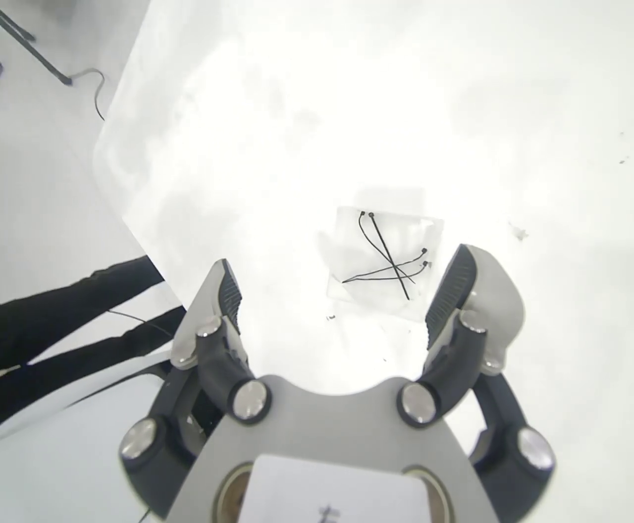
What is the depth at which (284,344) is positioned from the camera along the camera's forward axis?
301 millimetres

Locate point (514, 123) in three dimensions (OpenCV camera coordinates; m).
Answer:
(0.147, -0.100, 0.183)

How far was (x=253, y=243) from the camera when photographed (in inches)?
11.60

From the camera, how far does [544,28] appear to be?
16.8 centimetres

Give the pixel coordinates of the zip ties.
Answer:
(395,267)

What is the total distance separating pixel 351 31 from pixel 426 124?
0.388 ft

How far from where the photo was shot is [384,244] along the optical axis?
0.232 metres

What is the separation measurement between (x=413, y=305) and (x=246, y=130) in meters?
0.284

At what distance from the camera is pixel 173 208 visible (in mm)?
333

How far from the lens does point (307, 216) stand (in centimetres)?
26.2

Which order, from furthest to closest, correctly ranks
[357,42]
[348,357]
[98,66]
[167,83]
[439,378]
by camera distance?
[98,66] > [167,83] > [348,357] > [357,42] > [439,378]

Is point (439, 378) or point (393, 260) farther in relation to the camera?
point (393, 260)

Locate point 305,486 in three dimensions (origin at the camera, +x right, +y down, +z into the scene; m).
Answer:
(-0.006, 0.047, 0.043)

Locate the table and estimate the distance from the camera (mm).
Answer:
(297, 124), 249 mm

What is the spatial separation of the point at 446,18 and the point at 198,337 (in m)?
0.288

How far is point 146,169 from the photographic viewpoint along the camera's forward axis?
339 mm

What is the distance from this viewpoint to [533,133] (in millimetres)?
180

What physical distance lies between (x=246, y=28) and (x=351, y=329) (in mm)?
368

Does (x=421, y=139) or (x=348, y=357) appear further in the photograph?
(x=348, y=357)
